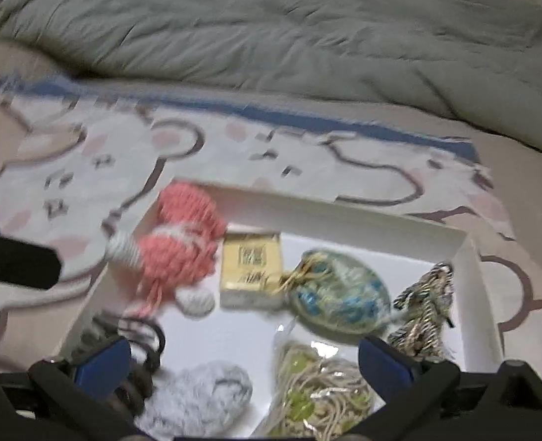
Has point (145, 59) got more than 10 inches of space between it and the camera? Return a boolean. True
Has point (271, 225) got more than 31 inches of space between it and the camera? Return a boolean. False
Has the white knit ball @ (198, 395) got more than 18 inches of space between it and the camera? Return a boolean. False
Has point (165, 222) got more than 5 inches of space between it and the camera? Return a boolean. True
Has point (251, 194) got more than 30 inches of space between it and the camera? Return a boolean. False
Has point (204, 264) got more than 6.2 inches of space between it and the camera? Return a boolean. True
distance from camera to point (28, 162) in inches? 17.7
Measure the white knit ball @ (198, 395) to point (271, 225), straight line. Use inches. 8.1
